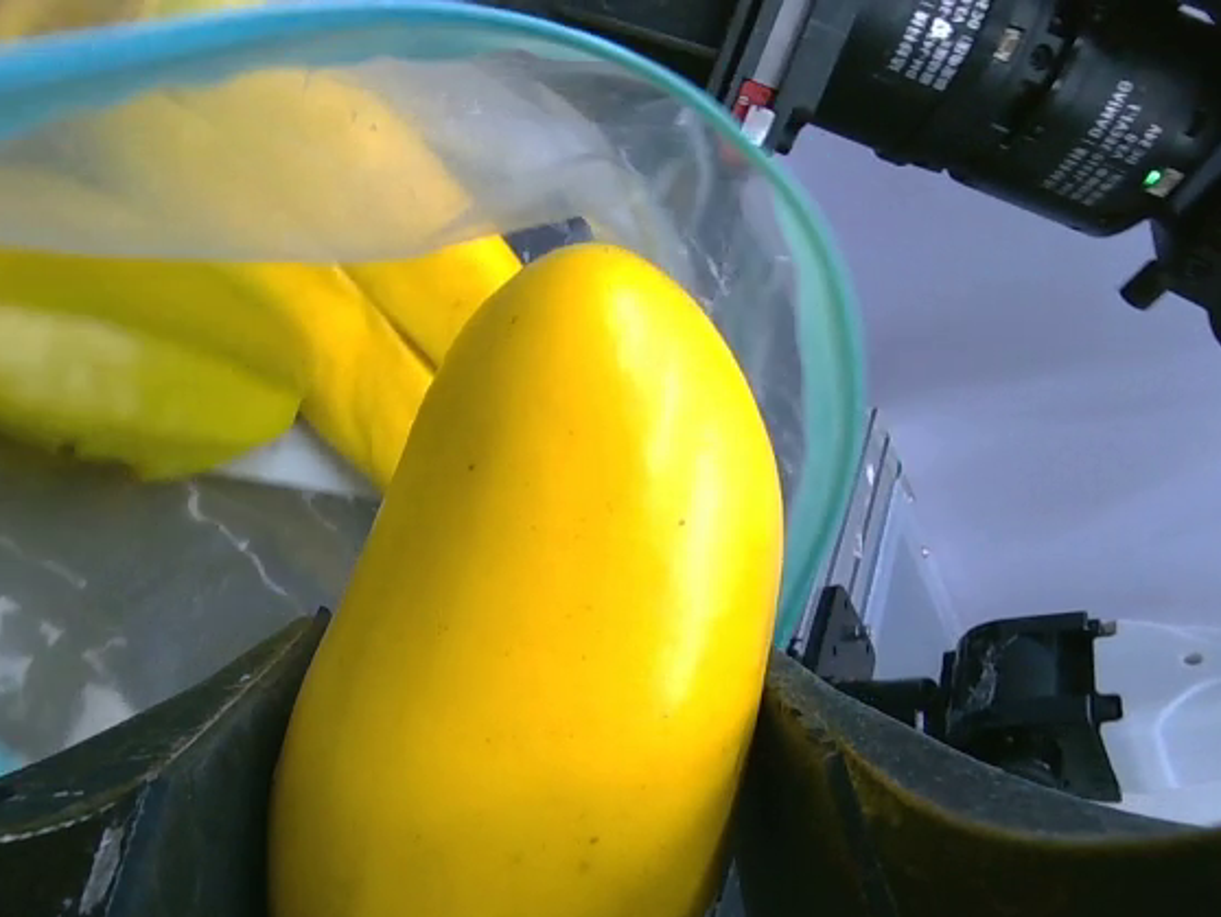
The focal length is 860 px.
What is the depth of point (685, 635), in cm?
9.5
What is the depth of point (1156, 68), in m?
0.211
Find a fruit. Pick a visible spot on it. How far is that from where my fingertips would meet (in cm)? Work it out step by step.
Where the fingertips would meet: at (521, 640), depth ≈ 14.9 cm
Fruit: at (526, 712), depth ≈ 9.1 cm
Forward = object depth − fingertip depth = 9.1 − 14.9 = -5.8 cm
Right of the fingertips ≈ 0.1 cm
Down from the fingertips ≈ 0.0 cm
Total distance = √(forward² + right² + down²) = √((-5.8)² + 0.1² + 0.0²) = 5.8 cm
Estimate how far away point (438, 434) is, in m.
0.107
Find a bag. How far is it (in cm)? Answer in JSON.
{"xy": [33, 596], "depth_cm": 19.1}
